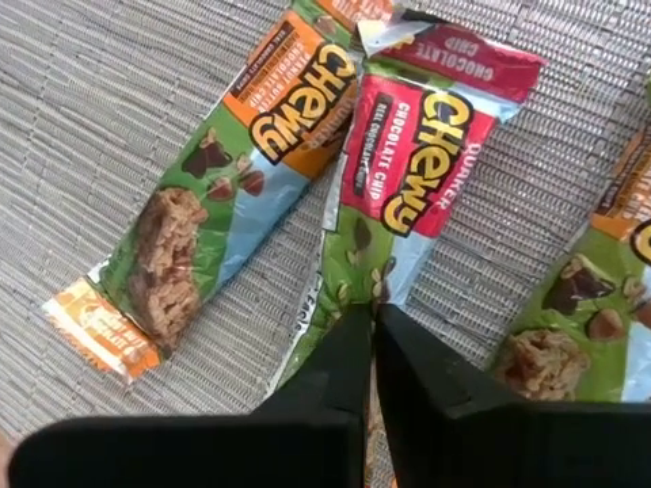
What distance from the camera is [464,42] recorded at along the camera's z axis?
0.094 m

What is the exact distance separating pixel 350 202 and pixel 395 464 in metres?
0.055

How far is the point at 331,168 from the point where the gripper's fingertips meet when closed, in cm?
4.4

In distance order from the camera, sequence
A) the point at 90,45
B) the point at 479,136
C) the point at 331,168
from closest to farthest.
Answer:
1. the point at 479,136
2. the point at 331,168
3. the point at 90,45

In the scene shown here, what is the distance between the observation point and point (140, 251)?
0.421 feet

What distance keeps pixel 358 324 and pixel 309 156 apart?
49mm

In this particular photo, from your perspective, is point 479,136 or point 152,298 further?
point 152,298

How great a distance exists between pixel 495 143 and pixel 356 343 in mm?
65

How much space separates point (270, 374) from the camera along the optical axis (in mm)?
139

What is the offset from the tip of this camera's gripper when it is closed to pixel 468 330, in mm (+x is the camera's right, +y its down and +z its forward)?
(27, 4, 9)

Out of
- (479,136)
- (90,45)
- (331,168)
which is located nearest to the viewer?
(479,136)

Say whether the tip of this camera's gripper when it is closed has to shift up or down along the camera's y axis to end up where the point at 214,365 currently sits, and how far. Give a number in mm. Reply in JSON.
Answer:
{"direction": "down", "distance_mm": 21}

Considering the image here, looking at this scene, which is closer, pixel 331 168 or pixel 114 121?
pixel 331 168

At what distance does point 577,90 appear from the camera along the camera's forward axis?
0.103m

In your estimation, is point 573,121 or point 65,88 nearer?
point 573,121

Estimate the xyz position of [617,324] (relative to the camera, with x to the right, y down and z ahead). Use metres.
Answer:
(0.061, 0.017, 0.090)

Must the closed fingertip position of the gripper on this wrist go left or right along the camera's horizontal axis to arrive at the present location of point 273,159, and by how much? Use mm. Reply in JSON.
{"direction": "left", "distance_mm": 25}

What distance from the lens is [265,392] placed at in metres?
0.141

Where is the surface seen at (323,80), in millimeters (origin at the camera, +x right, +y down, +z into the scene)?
(0, -41, 109)

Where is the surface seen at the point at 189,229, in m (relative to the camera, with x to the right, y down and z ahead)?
(-0.038, -0.004, 0.122)

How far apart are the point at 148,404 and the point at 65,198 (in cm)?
8.0

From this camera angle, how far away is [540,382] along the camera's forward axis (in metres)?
0.096

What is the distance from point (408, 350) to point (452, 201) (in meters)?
0.039

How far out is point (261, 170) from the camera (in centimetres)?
11.6

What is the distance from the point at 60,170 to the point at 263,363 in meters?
0.102

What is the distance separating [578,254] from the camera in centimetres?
9.5

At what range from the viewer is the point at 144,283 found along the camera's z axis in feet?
0.427
